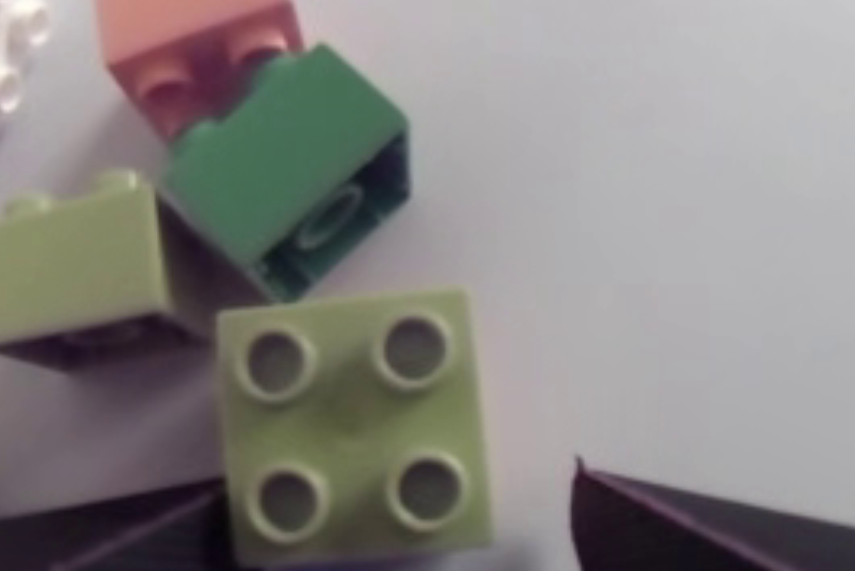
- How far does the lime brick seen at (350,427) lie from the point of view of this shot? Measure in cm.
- 8.0 centimetres.
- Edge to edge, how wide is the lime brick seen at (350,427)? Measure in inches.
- 1.2 inches.
